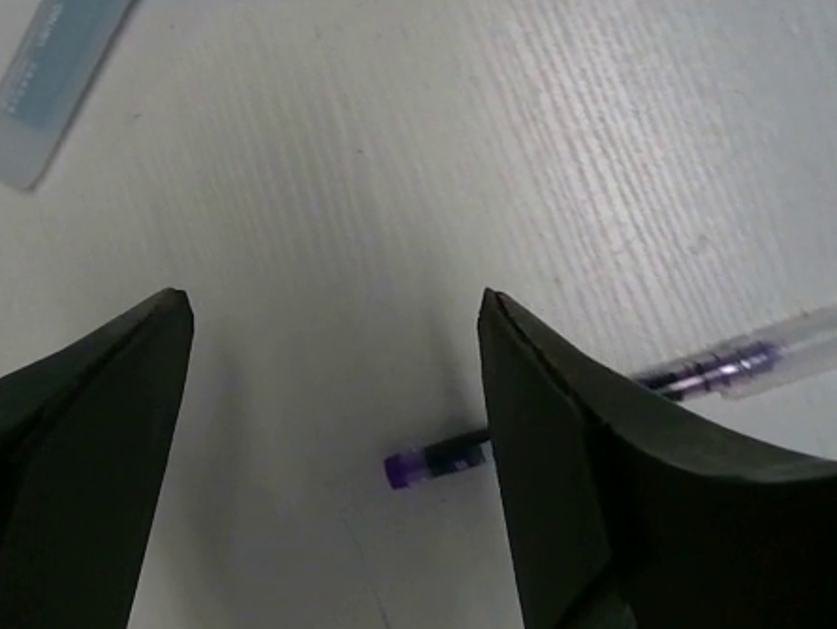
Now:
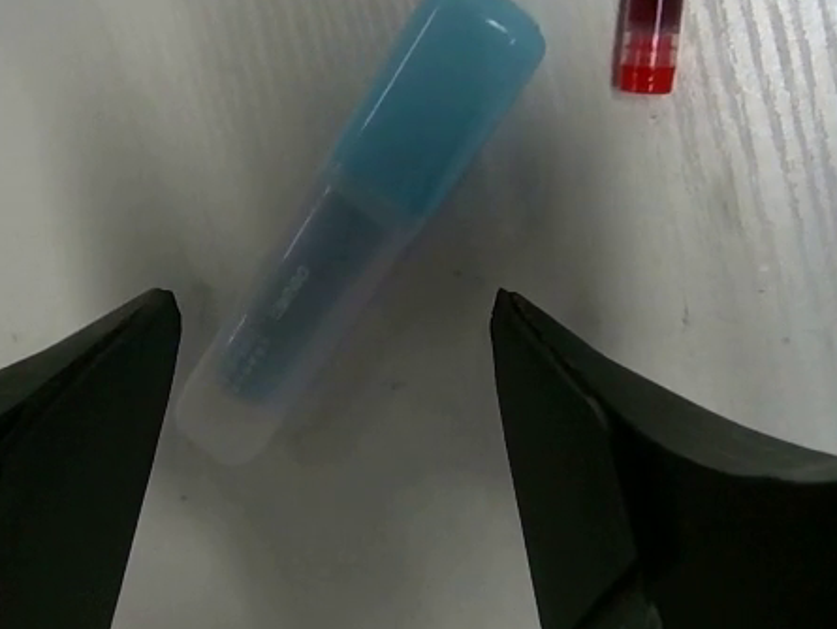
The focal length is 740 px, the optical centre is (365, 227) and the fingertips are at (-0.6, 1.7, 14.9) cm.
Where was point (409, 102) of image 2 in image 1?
out of view
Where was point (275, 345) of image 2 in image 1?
[42, 68]
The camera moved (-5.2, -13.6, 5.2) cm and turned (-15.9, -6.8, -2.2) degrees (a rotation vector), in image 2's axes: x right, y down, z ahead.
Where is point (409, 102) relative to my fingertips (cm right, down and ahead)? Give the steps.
In image 1: out of view, so can't triangulate
Depth by eye ≈ 13.5 cm
Right of the camera = (x - centre x) * depth / focal length = (409 - 365) * 13.5 / 740 = 0.8 cm
Down from the camera = (y - centre y) * depth / focal length = (102 - 227) * 13.5 / 740 = -2.3 cm
Offset = (right, down, depth) - fingertips = (0.8, -2.3, 13.5) - (-0.6, 1.7, 14.9) = (1.4, -4.0, -1.4) cm
Between the fingers? no
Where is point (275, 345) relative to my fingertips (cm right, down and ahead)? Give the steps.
In image 1: (42, 68)
Lens distortion: small
Without the rotation = (42, 68) rotated by (15.9, 6.8, 2.2) degrees = (125, -166)
Shift in y = -166 - 345 = -511 px
Pixels from centre = -166 - 227 = -393 px
Depth = (focal length * move down - pixels from centre * move ahead) / shift = (740 * (-13.6) - (-393) * 5.2) / (-511) = (-10064 - (-2043.6)) / (-511) = -8020.4 / (-511) = 15.7 cm
Right of the camera = (x - centre x) * depth / focal length = (275 - 365) * 15.7 / 740 = -1.9 cm
Down from the camera = (y - centre y) * depth / focal length = (345 - 227) * 15.7 / 740 = 2.5 cm
Offset = (right, down, depth) - fingertips = (-1.9, 2.5, 15.7) - (-0.6, 1.7, 14.9) = (-1.3, 0.8, 0.8) cm
Between the fingers? maybe
